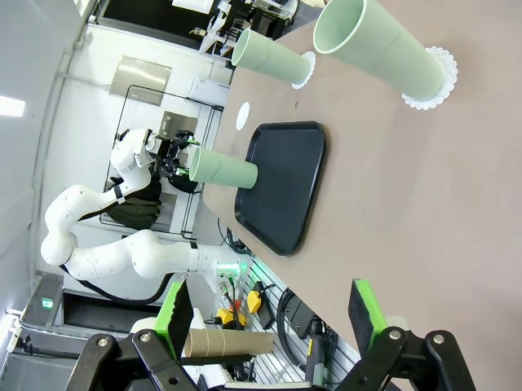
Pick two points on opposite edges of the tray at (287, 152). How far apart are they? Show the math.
Actual span ≈ 26.7 cm
Edges: (263, 243), (294, 122)
Span in the image = √((294 - 263)² + (243 - 122)²) = 125 px
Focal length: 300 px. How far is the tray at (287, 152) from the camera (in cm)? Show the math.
Depth = focal length · actual span / span in the image = 300 · 26.7 / 125 = 64.1 cm
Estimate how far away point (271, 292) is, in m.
0.869
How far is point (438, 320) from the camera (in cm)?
27.0
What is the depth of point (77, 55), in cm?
337.6
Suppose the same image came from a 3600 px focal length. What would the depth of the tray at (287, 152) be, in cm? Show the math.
Depth = focal length · actual span / span in the image = 3600 · 26.7 / 125 = 769.0 cm
